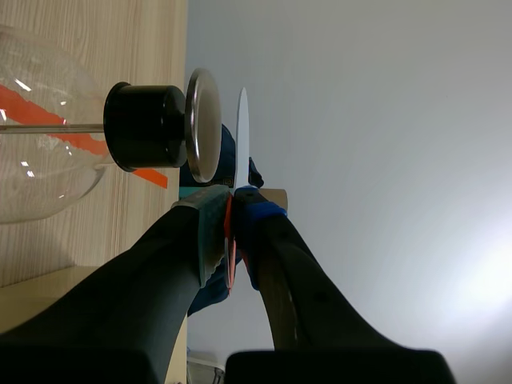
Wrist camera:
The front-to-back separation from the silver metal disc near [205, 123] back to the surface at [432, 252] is 50.0 inches.
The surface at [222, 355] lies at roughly 79.1 inches from the camera.
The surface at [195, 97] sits 4.9 inches from the camera.
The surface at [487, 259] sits 55.7 inches from the camera.
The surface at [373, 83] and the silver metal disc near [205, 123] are 39.6 inches apart.
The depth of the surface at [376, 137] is 43.5 inches.
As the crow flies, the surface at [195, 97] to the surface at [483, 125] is 49.3 inches.
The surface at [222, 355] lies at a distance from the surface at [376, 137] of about 66.2 inches.
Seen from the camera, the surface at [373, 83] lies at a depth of 39.7 inches.
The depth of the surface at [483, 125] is 42.2 inches.
